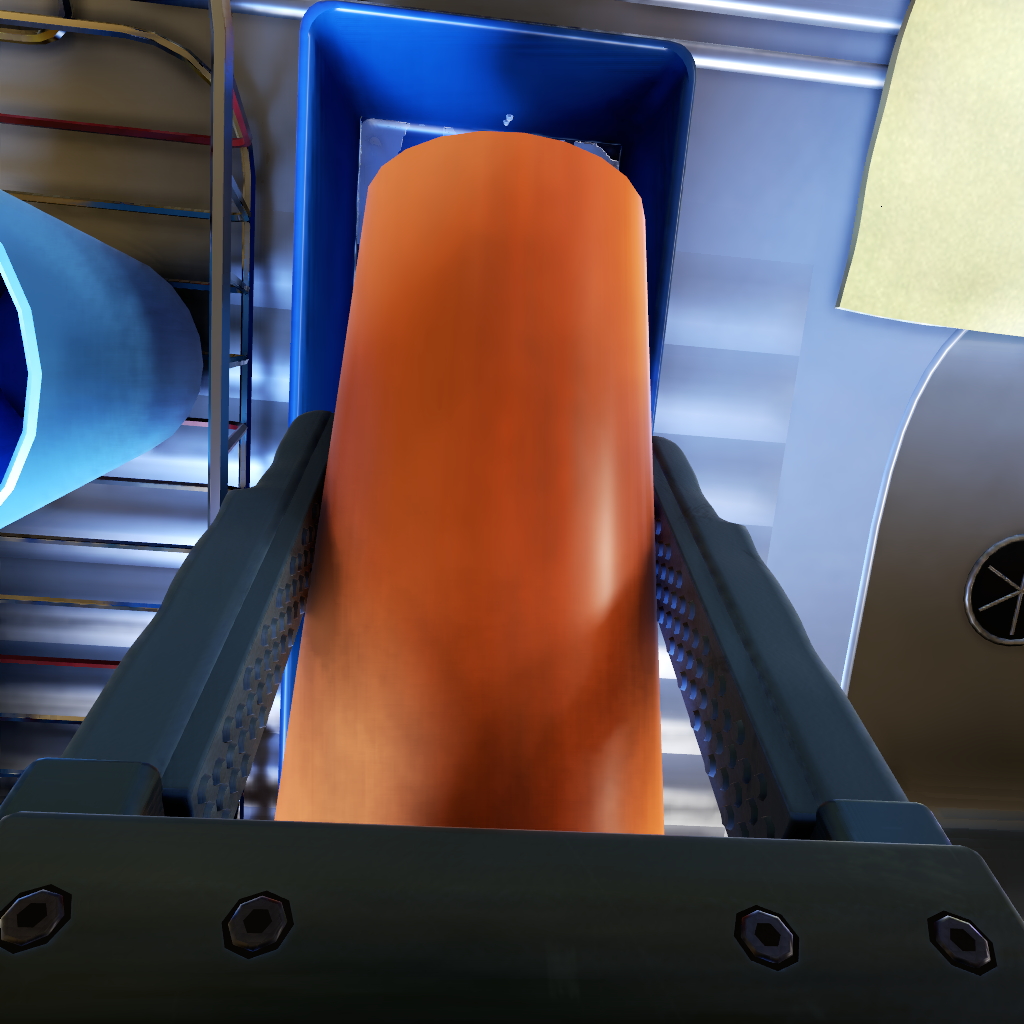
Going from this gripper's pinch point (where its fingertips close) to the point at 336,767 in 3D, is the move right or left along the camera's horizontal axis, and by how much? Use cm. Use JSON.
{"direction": "left", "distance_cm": 2.0}

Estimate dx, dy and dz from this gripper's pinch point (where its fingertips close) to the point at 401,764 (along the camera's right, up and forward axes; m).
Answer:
(-0.010, -0.047, -0.063)

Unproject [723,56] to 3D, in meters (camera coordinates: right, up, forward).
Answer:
(0.075, 0.161, 0.267)

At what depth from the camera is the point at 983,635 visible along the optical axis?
495mm

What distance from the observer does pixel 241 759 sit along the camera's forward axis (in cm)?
9.3

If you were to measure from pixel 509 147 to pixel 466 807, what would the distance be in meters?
0.10

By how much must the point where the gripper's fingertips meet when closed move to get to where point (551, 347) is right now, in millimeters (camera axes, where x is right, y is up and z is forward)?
(11, 14, -49)

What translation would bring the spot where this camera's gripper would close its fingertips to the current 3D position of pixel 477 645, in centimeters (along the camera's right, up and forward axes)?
(0.0, -3.1, -6.1)

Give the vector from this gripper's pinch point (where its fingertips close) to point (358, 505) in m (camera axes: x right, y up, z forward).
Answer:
(-0.019, -0.011, -0.049)

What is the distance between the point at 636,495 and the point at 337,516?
49 mm

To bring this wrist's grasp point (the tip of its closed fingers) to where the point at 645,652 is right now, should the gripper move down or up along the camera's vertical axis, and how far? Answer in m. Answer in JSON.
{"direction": "down", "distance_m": 0.035}

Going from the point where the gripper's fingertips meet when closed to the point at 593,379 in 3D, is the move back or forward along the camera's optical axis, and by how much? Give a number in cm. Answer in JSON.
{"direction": "back", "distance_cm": 4.6}

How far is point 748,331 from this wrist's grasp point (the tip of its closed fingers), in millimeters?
164

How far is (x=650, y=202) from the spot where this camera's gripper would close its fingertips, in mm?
106

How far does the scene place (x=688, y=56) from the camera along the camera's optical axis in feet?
0.62

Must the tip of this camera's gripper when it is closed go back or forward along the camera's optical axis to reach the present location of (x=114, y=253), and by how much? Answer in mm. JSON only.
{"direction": "forward", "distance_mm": 49}

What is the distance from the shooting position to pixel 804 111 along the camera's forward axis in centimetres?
27.5

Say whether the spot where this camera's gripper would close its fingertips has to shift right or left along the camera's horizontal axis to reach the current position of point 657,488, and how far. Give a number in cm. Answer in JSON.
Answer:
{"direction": "right", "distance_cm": 3.3}

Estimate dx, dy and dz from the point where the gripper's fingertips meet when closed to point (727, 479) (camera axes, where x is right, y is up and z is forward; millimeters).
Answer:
(91, 1, 131)

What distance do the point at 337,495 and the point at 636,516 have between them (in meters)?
0.05
